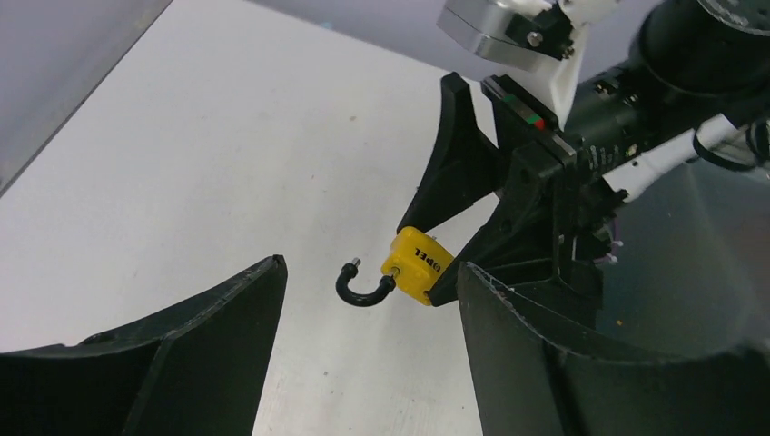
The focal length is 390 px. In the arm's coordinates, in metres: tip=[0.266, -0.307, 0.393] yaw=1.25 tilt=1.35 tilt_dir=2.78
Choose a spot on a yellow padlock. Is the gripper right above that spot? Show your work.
Yellow padlock: pixel (418, 261)
Spot straight below the gripper: (325, 370)
Offset right in the picture ≈ 0.046 m
Offset up in the picture ≈ 0.043 m
Picture right, in the arm's axes = (cos(yaw), sin(yaw)) = (cos(1.25), sin(1.25)) = (0.315, 0.949)
Picture up, in the arm's axes = (-sin(yaw), cos(yaw)) = (-0.949, 0.315)
Move = offset right * picture right + offset up * picture up = 0.046 * (0.315, 0.949) + 0.043 * (-0.949, 0.315) = (-0.026, 0.057) m
Goal = tip + move = (0.266, -0.307) + (-0.026, 0.057) = (0.240, -0.250) m
Distance to move = sqrt((-0.026)^2 + 0.057^2) = 0.063 m
Lined up (within 0.02 m)? 0.063 >= 0.02, so no
